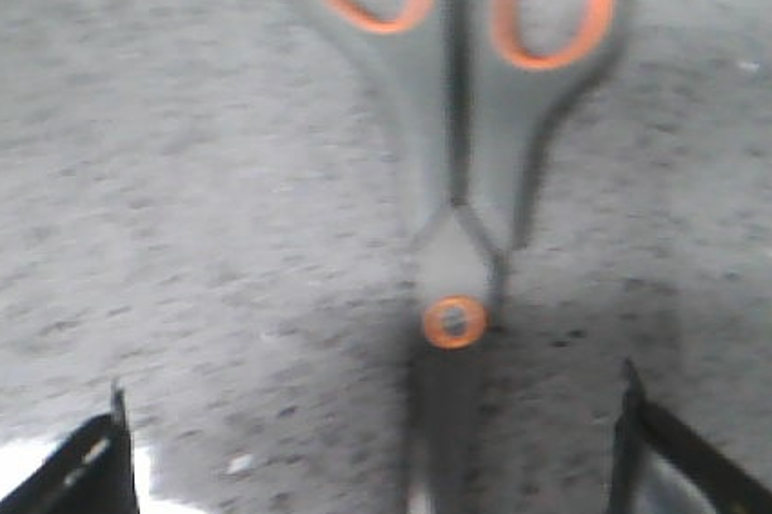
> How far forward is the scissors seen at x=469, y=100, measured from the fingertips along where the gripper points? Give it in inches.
3.5 in.
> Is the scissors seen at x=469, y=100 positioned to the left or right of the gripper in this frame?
Right.
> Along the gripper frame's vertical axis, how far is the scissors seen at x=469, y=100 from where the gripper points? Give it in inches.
Up: 1.2 in.
